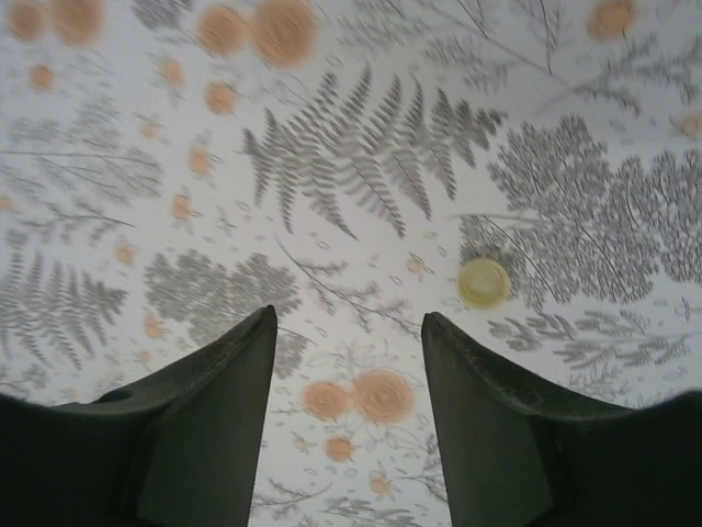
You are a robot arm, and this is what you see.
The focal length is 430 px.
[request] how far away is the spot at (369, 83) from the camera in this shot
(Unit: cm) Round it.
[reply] The camera is 25 centimetres from the spot at (369, 83).
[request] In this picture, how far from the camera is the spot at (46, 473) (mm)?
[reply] 42 millimetres from the camera.
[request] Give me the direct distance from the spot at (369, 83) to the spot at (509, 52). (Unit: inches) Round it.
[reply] The distance is about 3 inches.
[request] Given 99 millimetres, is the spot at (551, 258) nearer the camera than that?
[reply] no
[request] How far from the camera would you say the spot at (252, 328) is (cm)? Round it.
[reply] The spot at (252, 328) sits about 12 centimetres away.
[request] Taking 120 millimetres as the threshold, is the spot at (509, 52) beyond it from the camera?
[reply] yes
